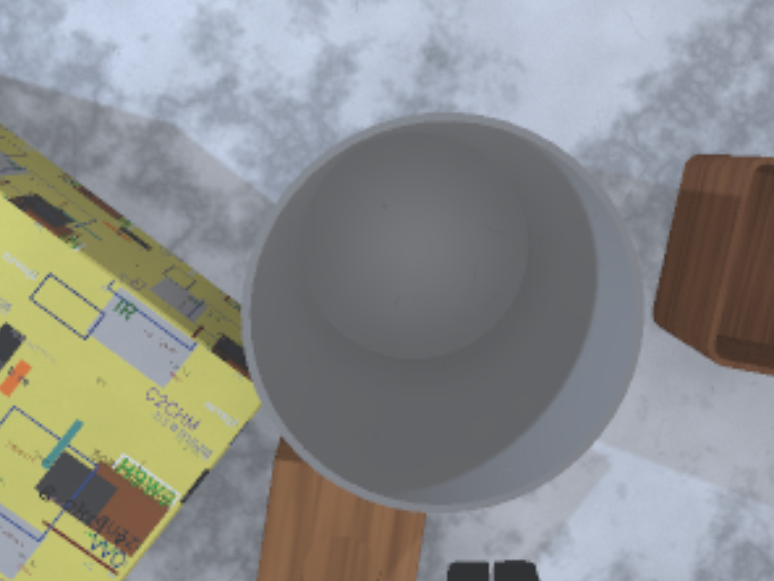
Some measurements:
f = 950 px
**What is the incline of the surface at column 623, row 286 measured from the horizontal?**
About 89 deg.

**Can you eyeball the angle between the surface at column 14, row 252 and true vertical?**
About 90 deg.

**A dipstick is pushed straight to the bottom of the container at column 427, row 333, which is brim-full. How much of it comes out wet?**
About 0.136 metres.

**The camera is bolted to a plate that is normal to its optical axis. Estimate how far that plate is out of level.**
About 9 deg.

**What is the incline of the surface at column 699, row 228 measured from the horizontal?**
About 90 deg.

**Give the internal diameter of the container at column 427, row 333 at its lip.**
About 0.085 metres.

